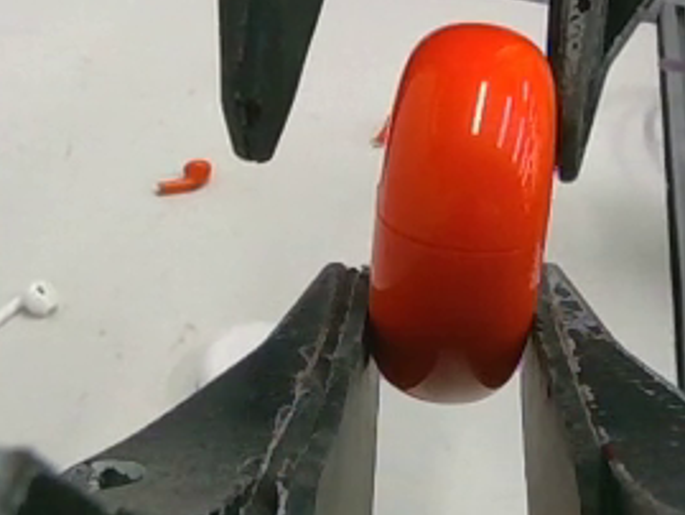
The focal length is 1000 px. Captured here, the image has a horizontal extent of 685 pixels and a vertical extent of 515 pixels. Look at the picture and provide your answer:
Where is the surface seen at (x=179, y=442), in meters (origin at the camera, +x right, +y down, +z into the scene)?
(-0.013, 0.015, 0.086)

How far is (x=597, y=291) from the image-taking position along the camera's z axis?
0.521 meters

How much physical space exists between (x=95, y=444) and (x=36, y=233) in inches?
5.51

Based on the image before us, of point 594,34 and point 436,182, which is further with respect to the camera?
point 594,34

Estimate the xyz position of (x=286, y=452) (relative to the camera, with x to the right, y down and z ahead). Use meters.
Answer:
(-0.004, 0.016, 0.083)

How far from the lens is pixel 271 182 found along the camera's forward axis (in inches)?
22.57

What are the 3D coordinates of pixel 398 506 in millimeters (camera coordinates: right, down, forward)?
(24, 102, 423)

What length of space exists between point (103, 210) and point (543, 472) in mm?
466

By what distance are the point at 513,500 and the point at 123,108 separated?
340 millimetres

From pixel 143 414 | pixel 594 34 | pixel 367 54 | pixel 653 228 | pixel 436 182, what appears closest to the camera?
pixel 436 182

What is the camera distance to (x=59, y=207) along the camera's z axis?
21.50 inches

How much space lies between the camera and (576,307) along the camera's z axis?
0.401 feet

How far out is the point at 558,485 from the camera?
0.091m

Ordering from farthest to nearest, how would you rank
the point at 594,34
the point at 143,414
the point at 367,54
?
the point at 367,54 → the point at 143,414 → the point at 594,34

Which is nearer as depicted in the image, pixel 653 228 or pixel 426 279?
pixel 426 279

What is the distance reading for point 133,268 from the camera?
1.690 feet

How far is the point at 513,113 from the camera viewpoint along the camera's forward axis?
0.112 meters

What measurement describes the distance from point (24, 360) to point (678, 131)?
0.422m

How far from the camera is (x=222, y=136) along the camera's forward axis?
1.976 feet

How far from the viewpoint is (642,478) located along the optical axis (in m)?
0.072

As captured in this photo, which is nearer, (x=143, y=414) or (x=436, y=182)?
(x=436, y=182)

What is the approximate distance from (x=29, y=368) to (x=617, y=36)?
36.5 centimetres

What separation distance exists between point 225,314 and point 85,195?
11.8cm
